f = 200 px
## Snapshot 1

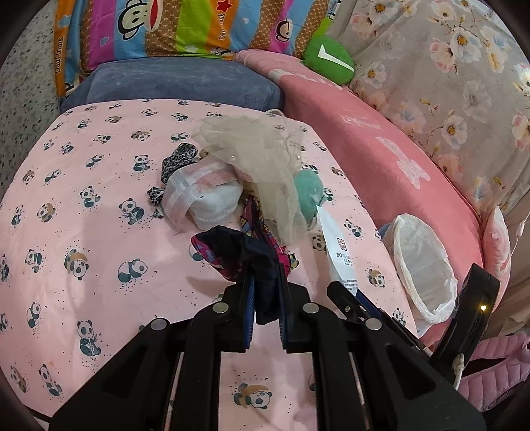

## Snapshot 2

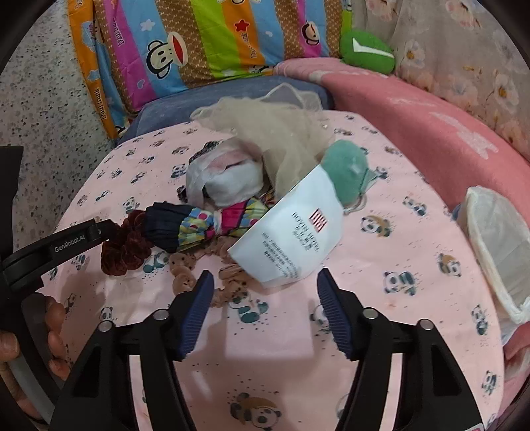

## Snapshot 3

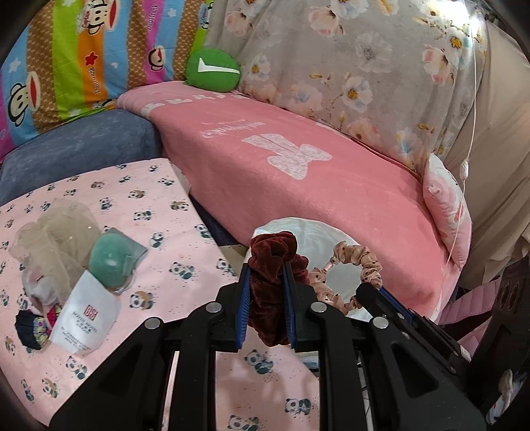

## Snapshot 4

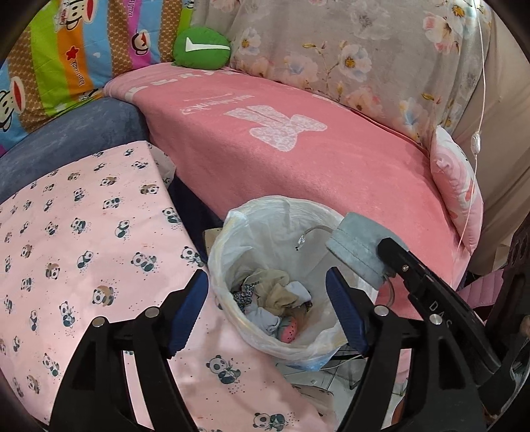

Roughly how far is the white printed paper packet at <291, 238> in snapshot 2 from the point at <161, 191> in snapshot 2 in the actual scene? roughly 20.3 cm
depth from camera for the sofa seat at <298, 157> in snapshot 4 roughly 40.6 cm
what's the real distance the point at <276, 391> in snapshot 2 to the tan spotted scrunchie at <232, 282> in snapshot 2 roughly 9.2 cm
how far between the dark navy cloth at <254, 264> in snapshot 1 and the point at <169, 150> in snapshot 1 roughly 25.0 cm
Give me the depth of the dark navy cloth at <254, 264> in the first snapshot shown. roughly 10.9 cm
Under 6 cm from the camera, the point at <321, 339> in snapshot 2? no
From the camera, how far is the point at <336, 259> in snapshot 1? roughly 19.6 cm
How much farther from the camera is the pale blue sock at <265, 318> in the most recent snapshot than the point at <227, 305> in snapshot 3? 30.3 cm
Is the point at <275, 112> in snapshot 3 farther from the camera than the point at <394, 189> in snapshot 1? yes
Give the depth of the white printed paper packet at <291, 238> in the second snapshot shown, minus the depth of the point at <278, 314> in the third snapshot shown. 4.9 cm
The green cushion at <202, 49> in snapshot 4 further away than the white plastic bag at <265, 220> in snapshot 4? yes
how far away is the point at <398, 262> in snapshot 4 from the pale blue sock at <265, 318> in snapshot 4 roughly 32.1 cm
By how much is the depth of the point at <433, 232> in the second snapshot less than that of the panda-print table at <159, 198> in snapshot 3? 18.3 cm
